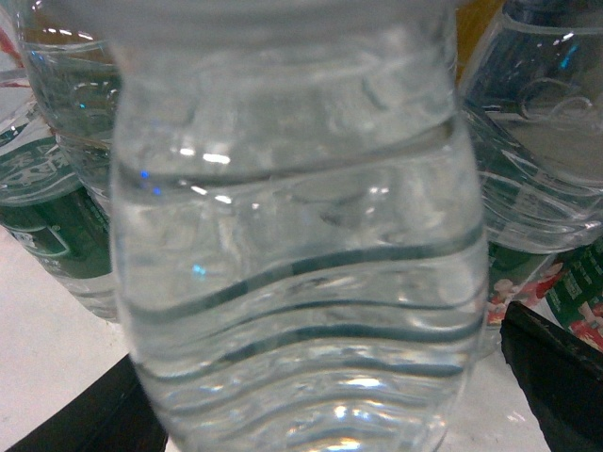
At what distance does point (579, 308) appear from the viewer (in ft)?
0.500

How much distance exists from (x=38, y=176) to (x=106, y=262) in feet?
0.179

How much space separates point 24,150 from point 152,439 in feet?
0.363

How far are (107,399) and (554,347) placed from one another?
9.0cm

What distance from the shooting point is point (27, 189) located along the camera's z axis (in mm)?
143

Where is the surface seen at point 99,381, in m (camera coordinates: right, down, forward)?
(-0.042, 0.029, 0.076)

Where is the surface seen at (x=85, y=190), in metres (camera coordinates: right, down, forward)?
(-0.090, -0.019, 0.151)

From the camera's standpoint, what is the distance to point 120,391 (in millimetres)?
73

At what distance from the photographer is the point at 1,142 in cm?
12.7

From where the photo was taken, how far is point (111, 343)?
0.233 metres

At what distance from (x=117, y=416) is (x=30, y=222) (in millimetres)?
123

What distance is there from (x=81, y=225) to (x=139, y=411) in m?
0.113

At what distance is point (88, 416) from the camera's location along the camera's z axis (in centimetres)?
6.6

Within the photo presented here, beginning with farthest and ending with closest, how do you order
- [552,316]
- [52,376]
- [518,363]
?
1. [52,376]
2. [552,316]
3. [518,363]

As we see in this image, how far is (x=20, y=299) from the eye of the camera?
257 millimetres

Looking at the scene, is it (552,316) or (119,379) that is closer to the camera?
(119,379)

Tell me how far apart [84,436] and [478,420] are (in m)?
0.193

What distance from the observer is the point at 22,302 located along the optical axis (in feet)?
0.840

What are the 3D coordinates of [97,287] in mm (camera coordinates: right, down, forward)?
(-110, 26, 196)

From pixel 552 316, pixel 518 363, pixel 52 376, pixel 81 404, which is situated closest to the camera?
pixel 81 404

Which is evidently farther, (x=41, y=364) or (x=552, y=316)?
(x=41, y=364)

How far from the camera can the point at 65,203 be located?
0.151 metres
